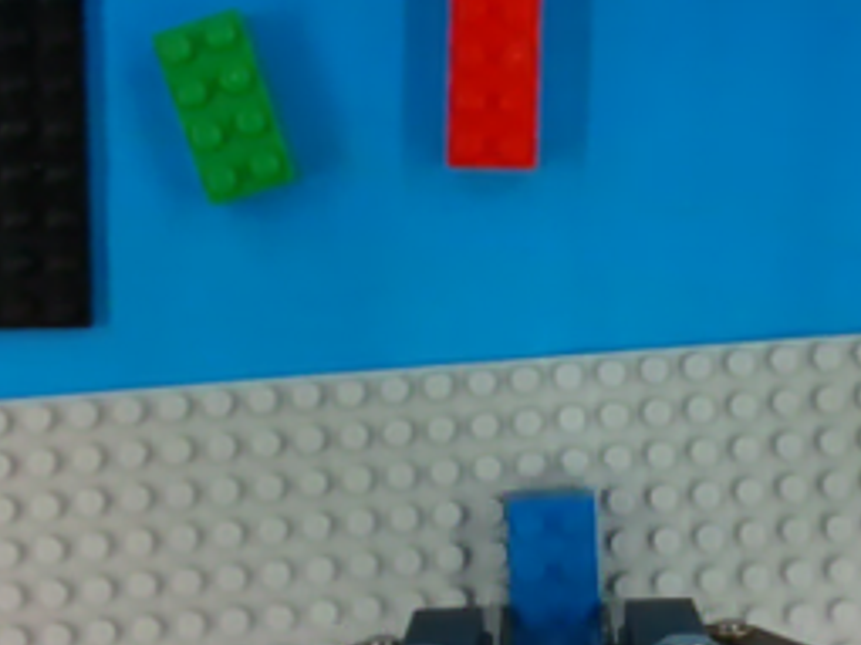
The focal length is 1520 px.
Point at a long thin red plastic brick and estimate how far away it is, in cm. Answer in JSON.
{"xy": [494, 116], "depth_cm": 27.3}
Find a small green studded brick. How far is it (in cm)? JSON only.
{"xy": [207, 55], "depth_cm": 27.0}
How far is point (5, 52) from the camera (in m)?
0.274
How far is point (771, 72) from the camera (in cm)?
28.2
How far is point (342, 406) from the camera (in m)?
0.280
